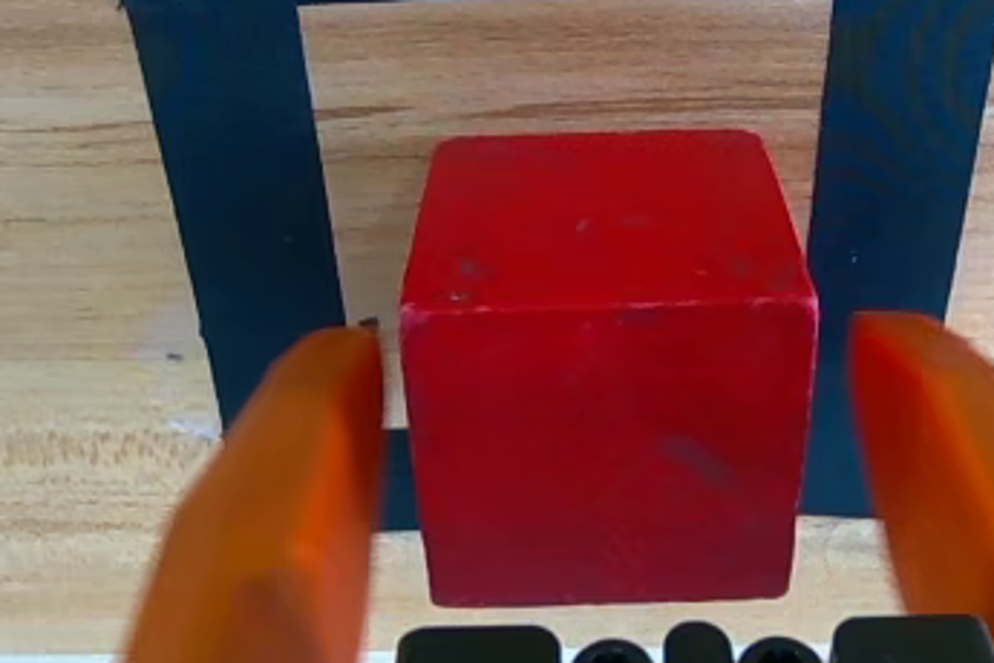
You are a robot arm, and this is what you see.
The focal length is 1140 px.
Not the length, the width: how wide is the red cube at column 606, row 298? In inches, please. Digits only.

1.5

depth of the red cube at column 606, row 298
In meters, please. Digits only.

0.106

